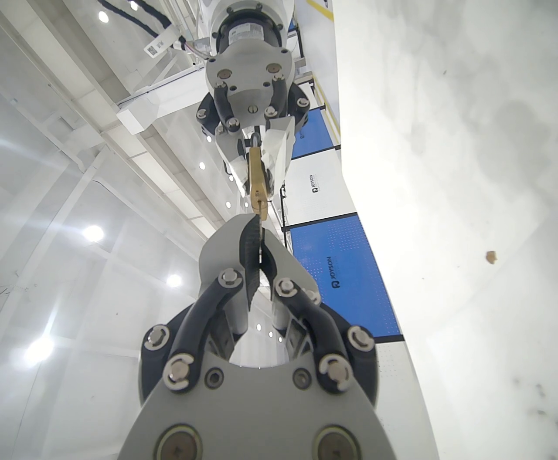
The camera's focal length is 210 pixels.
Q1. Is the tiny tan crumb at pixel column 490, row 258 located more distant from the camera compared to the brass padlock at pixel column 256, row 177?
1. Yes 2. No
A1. 1.

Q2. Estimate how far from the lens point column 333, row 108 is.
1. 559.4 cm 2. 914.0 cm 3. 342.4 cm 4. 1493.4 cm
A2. 3.

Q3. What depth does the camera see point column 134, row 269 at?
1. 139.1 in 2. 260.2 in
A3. 1.

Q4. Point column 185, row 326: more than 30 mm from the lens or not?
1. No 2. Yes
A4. 2.

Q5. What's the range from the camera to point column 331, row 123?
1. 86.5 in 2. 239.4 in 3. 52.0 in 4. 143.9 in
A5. 4.

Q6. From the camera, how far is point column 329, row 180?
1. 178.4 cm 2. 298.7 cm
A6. 2.

